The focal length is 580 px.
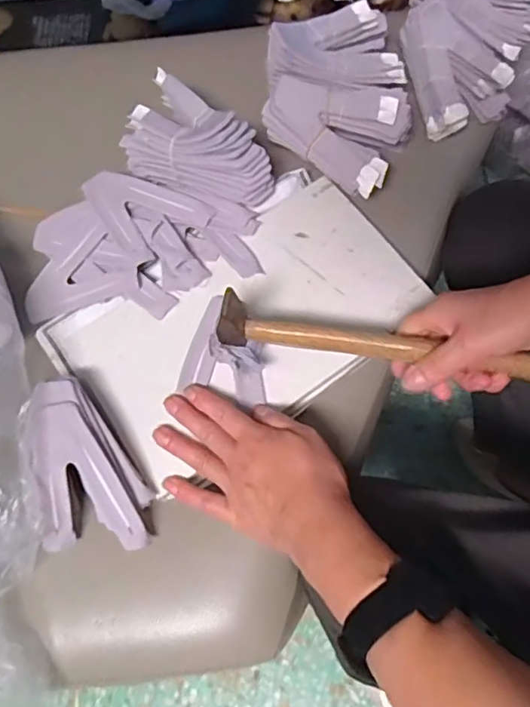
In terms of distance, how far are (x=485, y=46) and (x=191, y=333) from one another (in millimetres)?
406

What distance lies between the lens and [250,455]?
0.42 m

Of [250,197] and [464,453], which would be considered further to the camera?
[464,453]

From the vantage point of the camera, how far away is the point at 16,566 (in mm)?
435

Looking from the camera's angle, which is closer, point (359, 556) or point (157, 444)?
point (359, 556)

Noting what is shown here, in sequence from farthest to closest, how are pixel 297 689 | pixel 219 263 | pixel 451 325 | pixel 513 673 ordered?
1. pixel 297 689
2. pixel 219 263
3. pixel 451 325
4. pixel 513 673

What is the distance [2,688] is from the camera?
0.42m

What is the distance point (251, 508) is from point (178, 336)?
16.4 centimetres

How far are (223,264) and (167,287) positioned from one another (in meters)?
0.05

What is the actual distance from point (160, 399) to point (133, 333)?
0.06 m

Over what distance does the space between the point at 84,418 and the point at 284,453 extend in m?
0.16

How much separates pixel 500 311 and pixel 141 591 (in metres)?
0.34

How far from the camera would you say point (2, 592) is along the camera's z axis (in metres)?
0.43

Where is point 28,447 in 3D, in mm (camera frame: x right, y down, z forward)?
(-176, 68, 442)

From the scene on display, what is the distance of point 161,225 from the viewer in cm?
52.3

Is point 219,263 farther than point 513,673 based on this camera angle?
Yes

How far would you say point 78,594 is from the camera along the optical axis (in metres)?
0.46

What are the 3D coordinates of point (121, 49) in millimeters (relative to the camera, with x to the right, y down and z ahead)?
(-160, -341, 638)

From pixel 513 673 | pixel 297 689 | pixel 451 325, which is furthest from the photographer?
pixel 297 689

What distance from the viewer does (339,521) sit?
1.176ft

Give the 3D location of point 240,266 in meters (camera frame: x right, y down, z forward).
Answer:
(-0.021, -0.078, 0.514)

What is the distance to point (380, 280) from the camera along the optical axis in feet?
1.65

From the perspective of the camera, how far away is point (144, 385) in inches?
19.33
